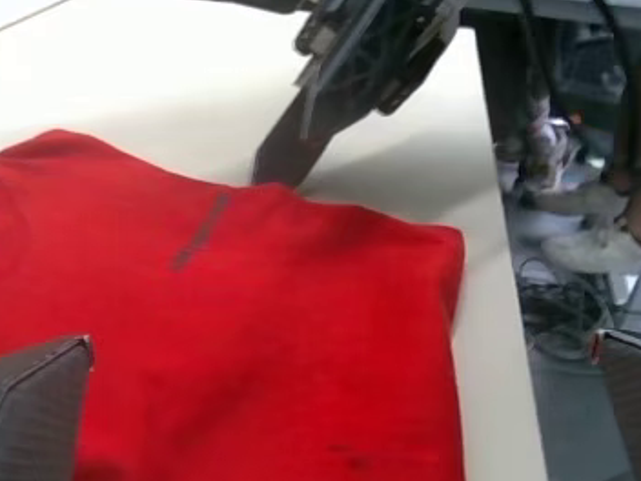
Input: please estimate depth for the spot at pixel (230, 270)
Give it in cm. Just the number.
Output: 27
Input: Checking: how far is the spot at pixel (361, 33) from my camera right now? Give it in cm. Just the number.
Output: 31
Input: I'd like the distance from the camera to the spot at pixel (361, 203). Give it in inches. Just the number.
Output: 14
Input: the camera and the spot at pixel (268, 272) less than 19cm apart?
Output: no
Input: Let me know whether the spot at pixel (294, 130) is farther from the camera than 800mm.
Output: no
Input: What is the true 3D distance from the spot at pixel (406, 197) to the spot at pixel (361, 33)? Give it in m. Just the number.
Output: 0.09
